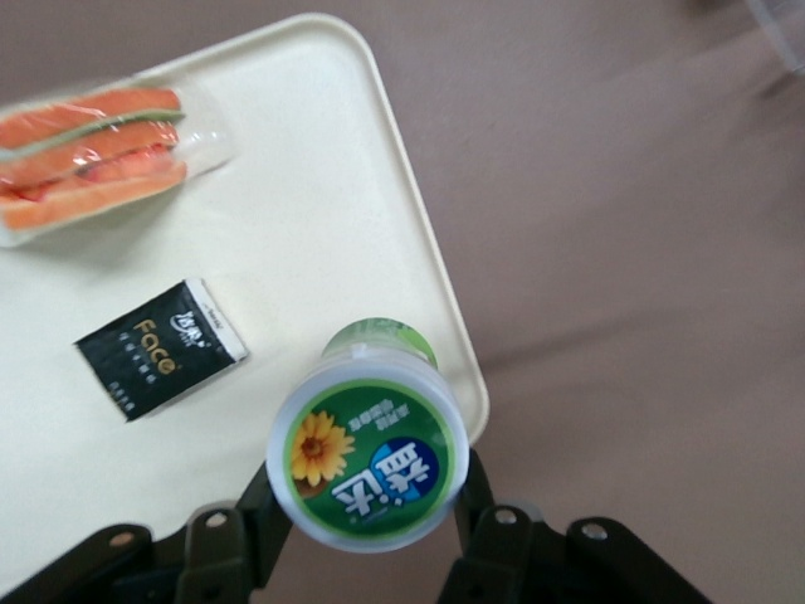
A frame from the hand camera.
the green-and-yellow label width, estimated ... 2 inches
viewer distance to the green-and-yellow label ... 5 inches
